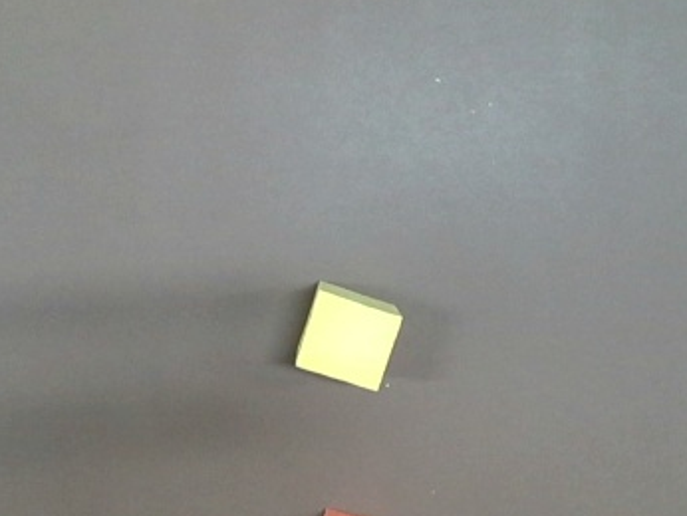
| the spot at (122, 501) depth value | 61.5 centimeters |
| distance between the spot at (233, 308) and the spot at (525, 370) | 23.7 centimeters |
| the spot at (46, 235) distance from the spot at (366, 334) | 26.4 centimeters |
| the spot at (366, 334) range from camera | 54.8 centimeters |
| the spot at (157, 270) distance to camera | 59.9 centimeters |
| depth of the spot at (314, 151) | 59.4 centimeters |
